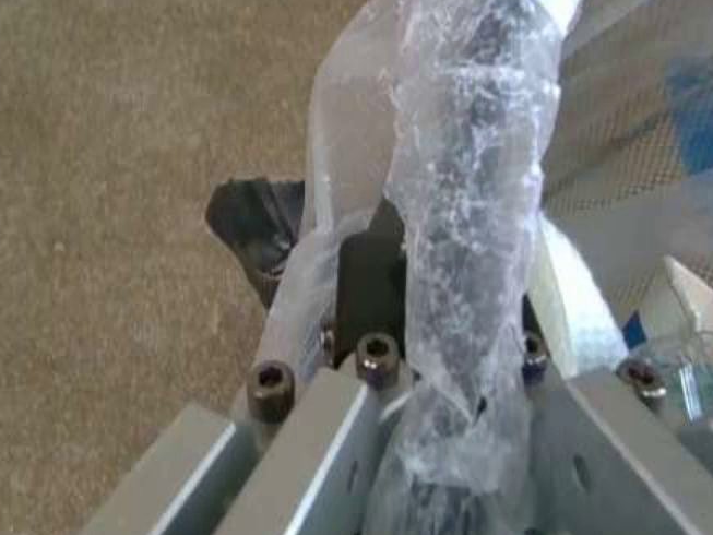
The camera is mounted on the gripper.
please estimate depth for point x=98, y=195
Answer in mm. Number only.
426
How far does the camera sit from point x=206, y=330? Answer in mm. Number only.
408
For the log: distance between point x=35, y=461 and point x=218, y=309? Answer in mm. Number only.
139
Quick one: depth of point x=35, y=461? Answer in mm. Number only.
342
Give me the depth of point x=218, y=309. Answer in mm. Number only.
418
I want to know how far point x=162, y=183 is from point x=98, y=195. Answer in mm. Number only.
49
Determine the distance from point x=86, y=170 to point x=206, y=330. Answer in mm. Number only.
143
